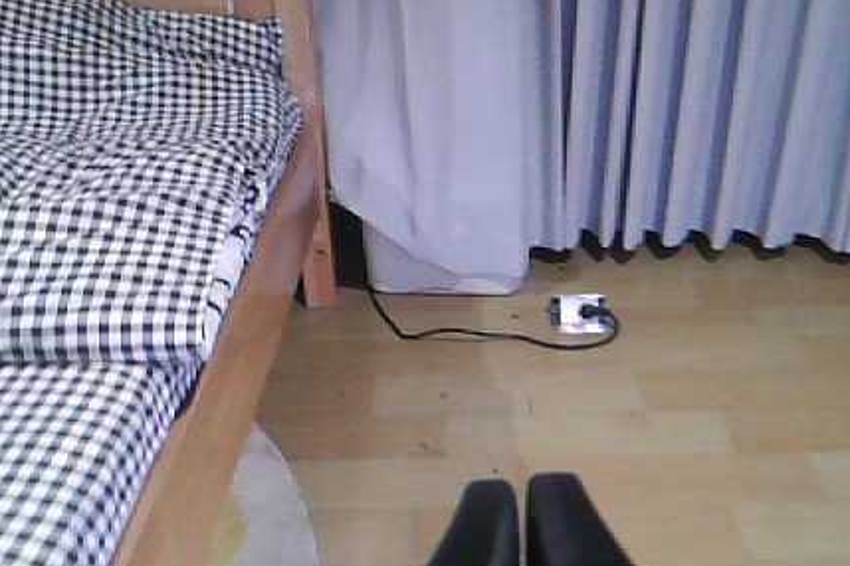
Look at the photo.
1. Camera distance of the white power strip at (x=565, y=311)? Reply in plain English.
It's about 200.6 cm away.
